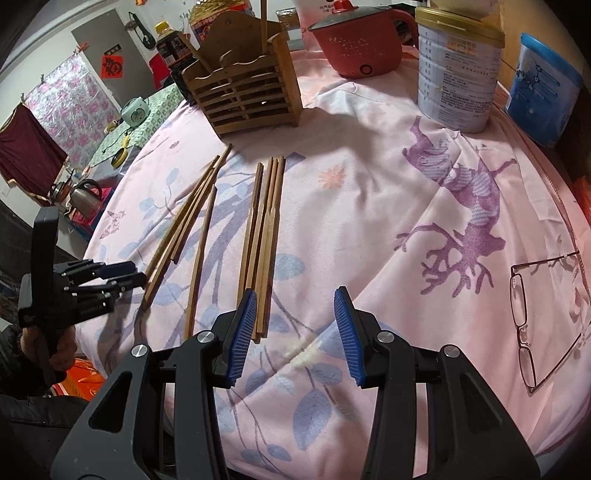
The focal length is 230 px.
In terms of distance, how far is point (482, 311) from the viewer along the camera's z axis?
0.442ft

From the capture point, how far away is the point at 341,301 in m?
0.111

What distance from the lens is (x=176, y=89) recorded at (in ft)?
4.692

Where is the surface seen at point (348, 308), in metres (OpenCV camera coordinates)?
(0.025, 0.034, 0.101)

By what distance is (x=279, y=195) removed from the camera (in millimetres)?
246

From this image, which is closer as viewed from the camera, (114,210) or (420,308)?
(420,308)

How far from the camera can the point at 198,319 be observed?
0.650 ft

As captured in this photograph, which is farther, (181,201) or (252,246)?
(181,201)

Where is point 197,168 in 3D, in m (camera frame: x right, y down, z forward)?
(-0.153, -0.105, 0.318)

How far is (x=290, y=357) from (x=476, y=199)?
9.40 inches

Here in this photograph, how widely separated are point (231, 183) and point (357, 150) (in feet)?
0.529

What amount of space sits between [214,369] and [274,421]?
0.125 m

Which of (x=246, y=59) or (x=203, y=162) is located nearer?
(x=246, y=59)

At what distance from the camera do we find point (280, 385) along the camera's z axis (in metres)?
0.153

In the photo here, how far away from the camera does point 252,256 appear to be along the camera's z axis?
21.5 centimetres

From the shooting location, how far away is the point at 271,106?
279 millimetres

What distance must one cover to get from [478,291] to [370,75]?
38.6 cm
